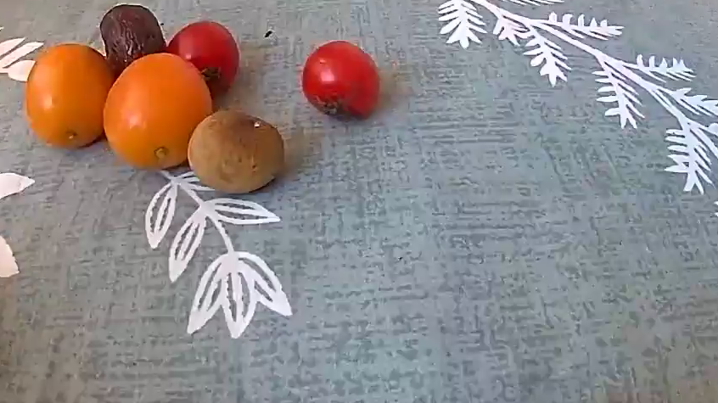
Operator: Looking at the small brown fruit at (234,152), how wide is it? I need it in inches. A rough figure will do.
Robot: 1 in
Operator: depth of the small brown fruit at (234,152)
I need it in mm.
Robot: 138 mm
